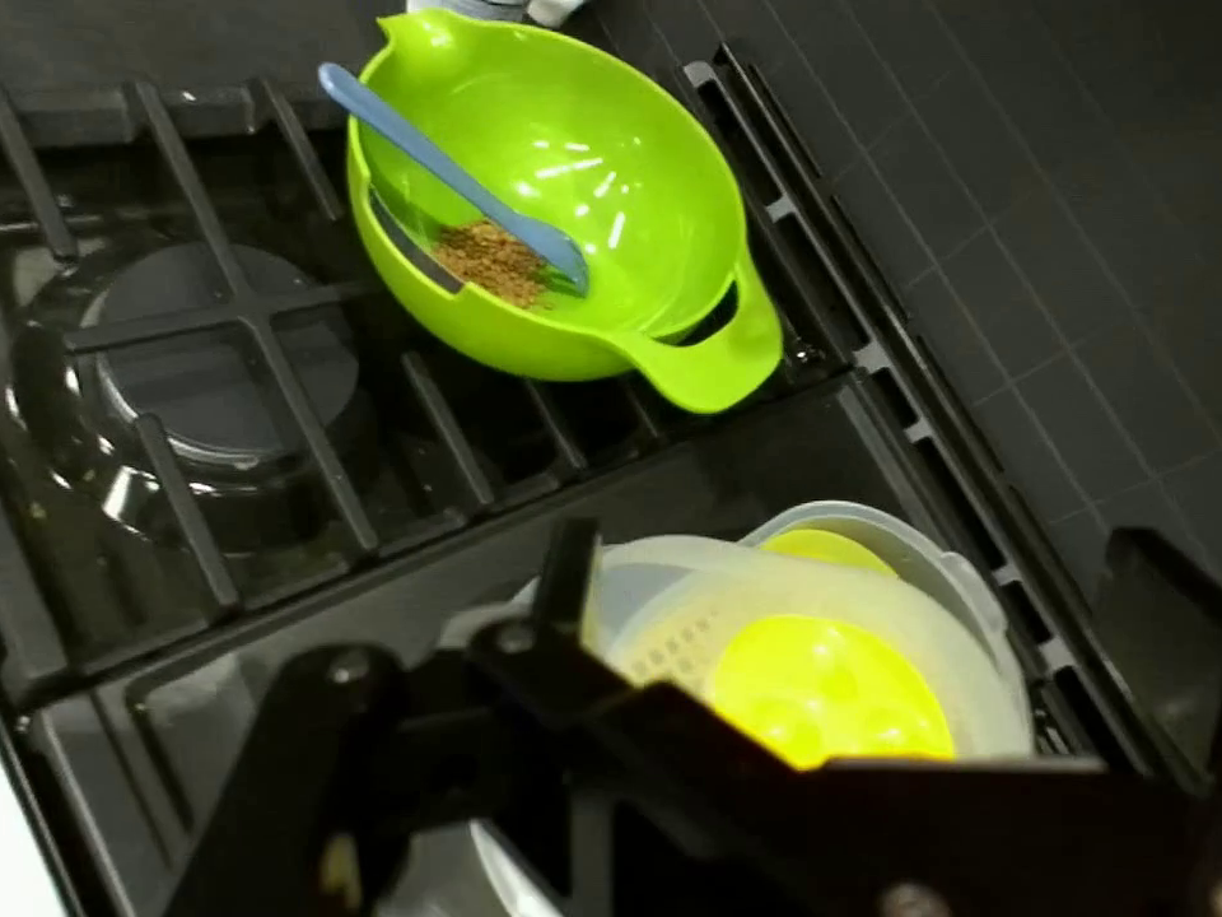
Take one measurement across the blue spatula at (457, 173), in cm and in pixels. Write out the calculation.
Physical size ≈ 15.3 cm
Edge pixels: (322, 65), (589, 278)
Size in pixels = √((589 − 322)² + (278 − 65)²) = 342 px
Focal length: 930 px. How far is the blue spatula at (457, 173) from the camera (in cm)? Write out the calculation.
Distance = focal length × physical size ÷ size in pixels = 930 × 15.3 ÷ 342 = 41.6 cm
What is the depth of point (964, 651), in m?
0.389
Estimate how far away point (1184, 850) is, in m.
0.076
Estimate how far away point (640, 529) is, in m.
0.482
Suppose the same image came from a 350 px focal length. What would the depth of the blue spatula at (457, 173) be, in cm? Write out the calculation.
Distance = focal length × physical size ÷ size in pixels = 350 × 15.3 ÷ 342 = 15.7 cm
